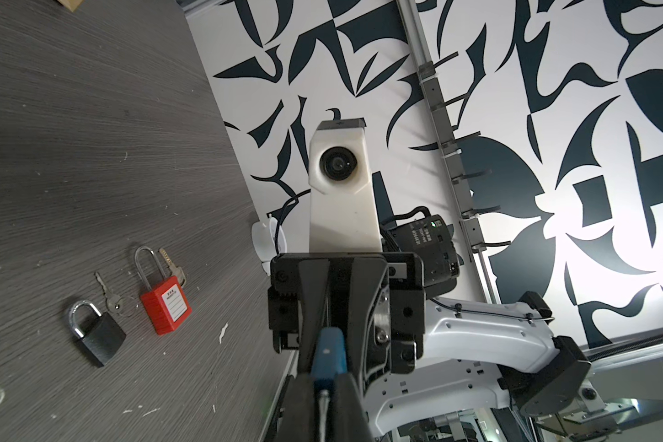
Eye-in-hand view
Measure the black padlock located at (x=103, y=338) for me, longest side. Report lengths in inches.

around 2 inches

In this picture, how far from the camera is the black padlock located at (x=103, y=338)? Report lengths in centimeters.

That's 25 centimeters.

